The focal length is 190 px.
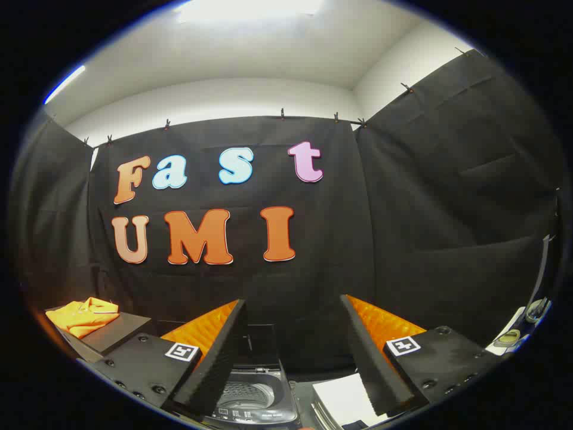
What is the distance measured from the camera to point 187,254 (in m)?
0.874

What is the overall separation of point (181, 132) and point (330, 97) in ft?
5.749

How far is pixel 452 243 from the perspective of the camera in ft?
1.926

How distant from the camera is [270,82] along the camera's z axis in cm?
169.8

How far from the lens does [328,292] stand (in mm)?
942

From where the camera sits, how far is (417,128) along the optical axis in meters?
0.711

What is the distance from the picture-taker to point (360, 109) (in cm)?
180.8

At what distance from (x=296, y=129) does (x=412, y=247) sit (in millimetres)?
1020

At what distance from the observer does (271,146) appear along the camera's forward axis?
3.428ft

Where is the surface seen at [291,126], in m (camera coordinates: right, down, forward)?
(0.029, -0.643, 1.096)

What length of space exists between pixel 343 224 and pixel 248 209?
514 millimetres

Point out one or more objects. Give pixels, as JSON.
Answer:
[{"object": "dark tabletop", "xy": [122, 331]}, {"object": "small dark-grey top-loading washing machine", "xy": [253, 397]}, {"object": "folded orange garment", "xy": [82, 316]}]

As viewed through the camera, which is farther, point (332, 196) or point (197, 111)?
point (197, 111)

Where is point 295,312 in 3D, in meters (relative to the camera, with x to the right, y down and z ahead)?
(0.046, 0.591, 0.902)

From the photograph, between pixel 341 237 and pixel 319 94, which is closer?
pixel 341 237

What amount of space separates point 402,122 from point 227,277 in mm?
1341

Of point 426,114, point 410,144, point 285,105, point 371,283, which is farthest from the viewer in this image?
point 285,105

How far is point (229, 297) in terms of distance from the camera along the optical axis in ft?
2.848
